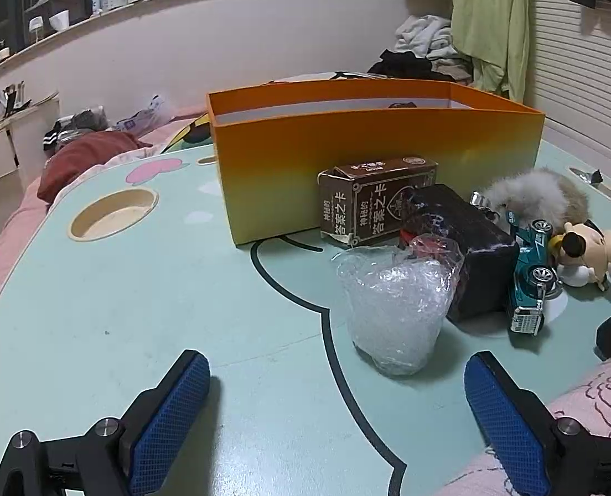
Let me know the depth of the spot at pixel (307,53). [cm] Looks like 122.2 centimeters.
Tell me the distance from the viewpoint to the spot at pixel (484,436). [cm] The spot at pixel (484,436) sits about 8.8 centimeters away.
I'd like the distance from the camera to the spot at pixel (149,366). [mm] 120 millimeters.
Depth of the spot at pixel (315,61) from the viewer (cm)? Roughly 124.5 centimeters from the viewpoint.
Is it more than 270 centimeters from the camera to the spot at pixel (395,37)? No
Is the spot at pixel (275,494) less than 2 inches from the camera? No
